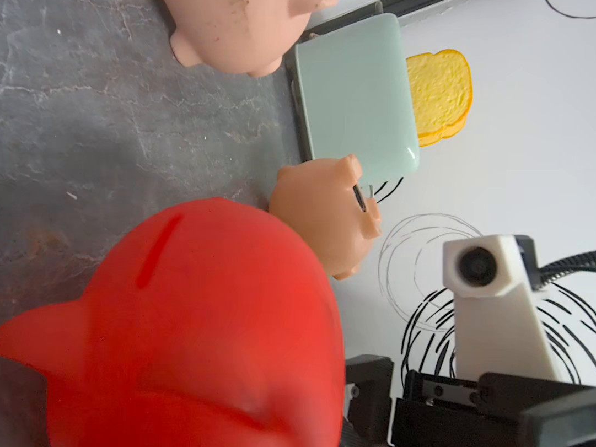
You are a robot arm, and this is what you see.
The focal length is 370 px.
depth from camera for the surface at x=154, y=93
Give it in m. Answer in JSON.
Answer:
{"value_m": 0.223}
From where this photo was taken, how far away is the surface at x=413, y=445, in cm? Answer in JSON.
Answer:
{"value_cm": 23.2}
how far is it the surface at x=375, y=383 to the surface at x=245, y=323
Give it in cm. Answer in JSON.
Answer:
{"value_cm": 16.2}
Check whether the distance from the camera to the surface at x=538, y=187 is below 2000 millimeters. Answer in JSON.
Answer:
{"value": true}
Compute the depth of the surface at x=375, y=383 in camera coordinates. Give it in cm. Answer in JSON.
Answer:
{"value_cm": 23.5}
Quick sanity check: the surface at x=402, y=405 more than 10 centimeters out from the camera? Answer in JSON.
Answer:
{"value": true}
